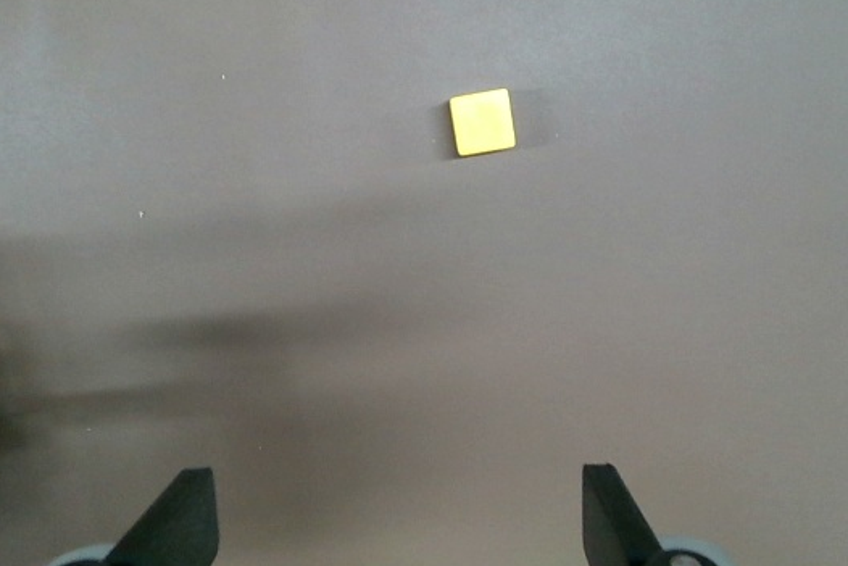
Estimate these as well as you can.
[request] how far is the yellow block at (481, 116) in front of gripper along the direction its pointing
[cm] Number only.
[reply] 38.1
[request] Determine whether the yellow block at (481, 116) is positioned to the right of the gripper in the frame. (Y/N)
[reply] Y.
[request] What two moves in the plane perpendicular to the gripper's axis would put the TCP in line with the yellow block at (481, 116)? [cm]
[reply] right by 4.8 / up by 12.8
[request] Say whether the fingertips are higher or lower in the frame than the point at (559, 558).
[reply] Higher.
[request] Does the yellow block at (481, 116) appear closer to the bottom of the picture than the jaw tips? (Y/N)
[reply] N.
